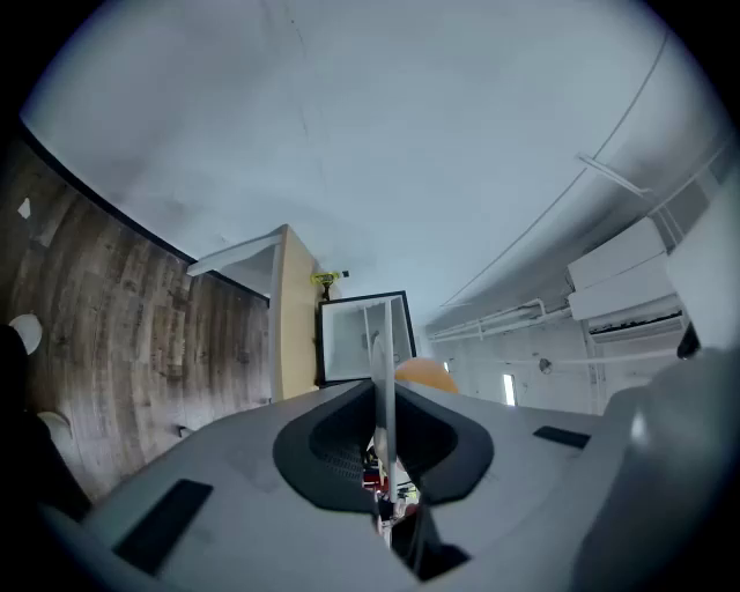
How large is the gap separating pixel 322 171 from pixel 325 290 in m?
0.669

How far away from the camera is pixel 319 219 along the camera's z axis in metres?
0.673

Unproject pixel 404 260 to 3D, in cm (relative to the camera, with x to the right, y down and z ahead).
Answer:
(20.4, -22.0, 111.1)

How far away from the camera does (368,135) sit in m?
0.378

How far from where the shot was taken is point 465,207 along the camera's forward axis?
67.8 cm

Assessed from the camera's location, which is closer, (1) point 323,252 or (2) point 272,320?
(2) point 272,320

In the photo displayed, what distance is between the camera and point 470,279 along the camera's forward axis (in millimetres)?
1586

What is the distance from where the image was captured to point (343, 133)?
1.191ft

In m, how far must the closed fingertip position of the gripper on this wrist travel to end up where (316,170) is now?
0.592

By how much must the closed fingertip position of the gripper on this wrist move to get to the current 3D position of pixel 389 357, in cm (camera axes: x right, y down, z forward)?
(0.1, -1.8, -1.6)

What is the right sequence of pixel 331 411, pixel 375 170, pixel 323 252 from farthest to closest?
pixel 323 252 > pixel 375 170 > pixel 331 411

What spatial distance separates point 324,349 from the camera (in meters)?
0.778

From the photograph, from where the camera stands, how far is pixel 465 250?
1.052m

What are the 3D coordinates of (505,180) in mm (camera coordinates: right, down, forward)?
(528, -452, 520)

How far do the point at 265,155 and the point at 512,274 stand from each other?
7.045 feet

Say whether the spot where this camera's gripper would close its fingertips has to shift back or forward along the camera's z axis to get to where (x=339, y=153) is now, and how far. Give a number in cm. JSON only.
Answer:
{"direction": "forward", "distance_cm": 30.9}

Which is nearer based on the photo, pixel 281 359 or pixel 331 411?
pixel 331 411

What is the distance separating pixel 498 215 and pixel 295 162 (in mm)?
917

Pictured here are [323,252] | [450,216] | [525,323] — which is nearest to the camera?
[450,216]

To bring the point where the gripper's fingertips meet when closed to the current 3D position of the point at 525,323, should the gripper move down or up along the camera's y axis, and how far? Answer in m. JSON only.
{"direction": "down", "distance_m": 0.262}

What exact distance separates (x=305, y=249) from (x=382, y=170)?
53.5 cm

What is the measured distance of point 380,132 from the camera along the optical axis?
37.1 cm

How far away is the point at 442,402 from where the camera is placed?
0.241ft

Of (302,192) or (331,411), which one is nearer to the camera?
(331,411)

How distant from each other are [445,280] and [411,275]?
419 millimetres

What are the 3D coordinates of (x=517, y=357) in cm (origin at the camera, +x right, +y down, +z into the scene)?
(246.2, 108.2, 237.8)

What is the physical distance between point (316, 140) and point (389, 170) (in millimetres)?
242
